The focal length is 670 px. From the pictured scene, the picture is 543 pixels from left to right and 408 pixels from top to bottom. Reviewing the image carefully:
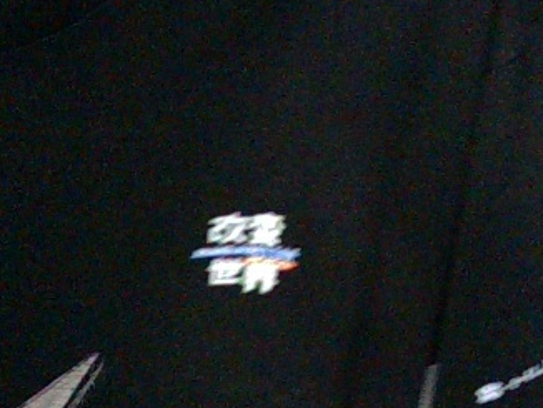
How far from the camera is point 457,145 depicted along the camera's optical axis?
0.29 metres

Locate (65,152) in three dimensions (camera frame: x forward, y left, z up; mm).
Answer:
(260, 78, 19)

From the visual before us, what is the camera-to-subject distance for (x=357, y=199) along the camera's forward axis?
29.6 cm

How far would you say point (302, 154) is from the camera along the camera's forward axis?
286 mm

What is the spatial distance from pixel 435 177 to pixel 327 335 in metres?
0.09

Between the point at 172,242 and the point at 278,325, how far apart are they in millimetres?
64

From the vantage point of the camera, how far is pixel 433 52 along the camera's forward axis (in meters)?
0.28

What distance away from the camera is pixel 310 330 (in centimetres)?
31.2

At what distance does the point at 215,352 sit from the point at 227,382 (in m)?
0.02

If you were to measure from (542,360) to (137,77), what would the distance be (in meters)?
0.24

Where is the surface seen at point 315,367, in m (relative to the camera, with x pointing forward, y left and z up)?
(0.317, -0.022, -0.079)

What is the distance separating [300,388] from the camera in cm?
31.8

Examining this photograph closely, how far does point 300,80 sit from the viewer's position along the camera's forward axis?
273 millimetres

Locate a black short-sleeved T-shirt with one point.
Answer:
(197, 67)

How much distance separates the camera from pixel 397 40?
273mm
